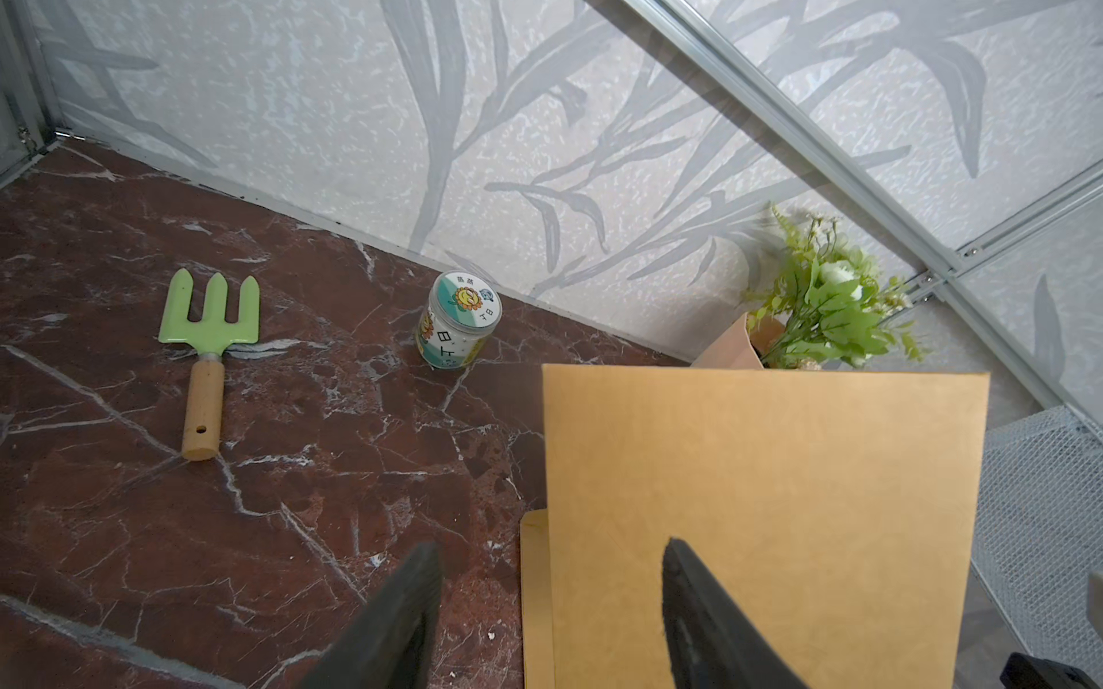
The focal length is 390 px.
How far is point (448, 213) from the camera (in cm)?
54.8
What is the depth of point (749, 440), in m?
0.162
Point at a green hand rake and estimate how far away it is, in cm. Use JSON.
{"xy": [212, 333], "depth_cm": 36.0}
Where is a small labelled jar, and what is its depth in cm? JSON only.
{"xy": [461, 317], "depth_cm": 42.7}
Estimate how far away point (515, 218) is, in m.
0.565
